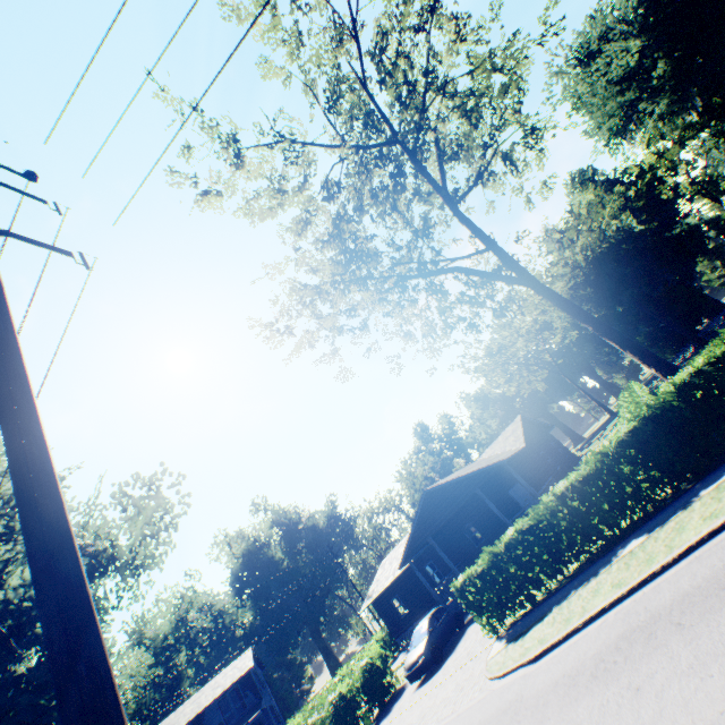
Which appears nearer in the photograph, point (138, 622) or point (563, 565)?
point (563, 565)

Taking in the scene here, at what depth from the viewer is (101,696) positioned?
1639 mm

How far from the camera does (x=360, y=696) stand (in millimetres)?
19219

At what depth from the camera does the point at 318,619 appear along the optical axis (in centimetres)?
7369

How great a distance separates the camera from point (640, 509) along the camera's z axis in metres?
11.1

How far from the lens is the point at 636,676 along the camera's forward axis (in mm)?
5910

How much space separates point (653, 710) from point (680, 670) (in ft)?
2.36

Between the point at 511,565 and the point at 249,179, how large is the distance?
17791 millimetres

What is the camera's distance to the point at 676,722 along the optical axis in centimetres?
464

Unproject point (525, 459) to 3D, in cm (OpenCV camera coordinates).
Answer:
(1151, 686, 2567)

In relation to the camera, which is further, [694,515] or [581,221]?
[581,221]

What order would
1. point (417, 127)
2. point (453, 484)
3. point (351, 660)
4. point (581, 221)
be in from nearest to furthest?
point (417, 127), point (453, 484), point (351, 660), point (581, 221)

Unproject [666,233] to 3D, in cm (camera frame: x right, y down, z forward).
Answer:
(3826, -1617, 4559)

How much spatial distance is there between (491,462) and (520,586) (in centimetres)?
975

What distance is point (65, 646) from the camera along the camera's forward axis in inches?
67.7

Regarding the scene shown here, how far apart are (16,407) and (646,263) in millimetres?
55506

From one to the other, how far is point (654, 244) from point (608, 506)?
4470 centimetres

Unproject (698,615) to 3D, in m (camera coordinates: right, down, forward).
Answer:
(5.49, 4.14, 5.93)

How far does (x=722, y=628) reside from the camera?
17.4 feet

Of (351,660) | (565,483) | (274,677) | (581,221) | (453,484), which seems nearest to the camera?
(565,483)

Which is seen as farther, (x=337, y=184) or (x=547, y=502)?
(x=337, y=184)

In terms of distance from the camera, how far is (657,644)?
6.15 meters

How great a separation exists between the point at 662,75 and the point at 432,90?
136 ft
